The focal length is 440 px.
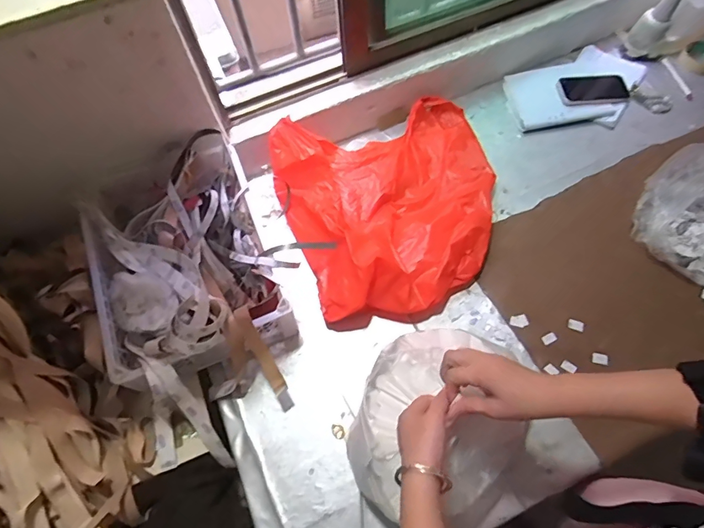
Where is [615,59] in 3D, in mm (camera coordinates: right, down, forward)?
(626, -486, 1041)

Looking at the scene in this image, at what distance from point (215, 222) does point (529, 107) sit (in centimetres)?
74.2

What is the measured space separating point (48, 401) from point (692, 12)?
4.947 feet

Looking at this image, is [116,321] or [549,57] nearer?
[116,321]

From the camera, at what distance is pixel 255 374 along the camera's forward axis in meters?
0.814

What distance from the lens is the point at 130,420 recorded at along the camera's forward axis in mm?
737

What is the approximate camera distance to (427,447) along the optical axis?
484 millimetres

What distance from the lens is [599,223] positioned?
0.882 metres

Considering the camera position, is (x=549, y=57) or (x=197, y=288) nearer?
(x=197, y=288)

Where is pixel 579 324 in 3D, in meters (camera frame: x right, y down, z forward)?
(0.410, 0.109, 0.791)

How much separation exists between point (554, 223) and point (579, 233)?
0.170 feet

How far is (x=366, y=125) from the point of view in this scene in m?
1.015

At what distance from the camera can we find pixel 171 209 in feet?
2.575

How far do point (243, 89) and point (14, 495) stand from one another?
2.696ft

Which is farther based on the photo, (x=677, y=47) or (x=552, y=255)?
(x=677, y=47)

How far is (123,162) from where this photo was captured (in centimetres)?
81.7

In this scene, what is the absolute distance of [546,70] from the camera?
40.32 inches

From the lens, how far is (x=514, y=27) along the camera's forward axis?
3.244 feet

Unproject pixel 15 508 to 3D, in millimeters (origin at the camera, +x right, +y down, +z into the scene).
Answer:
(-456, 332, 593)

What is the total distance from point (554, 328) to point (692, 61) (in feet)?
2.622

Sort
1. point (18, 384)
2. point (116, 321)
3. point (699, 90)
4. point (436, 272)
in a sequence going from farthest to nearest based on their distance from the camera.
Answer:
point (699, 90), point (436, 272), point (116, 321), point (18, 384)

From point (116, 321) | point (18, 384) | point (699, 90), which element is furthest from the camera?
point (699, 90)

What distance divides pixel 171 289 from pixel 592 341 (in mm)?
738
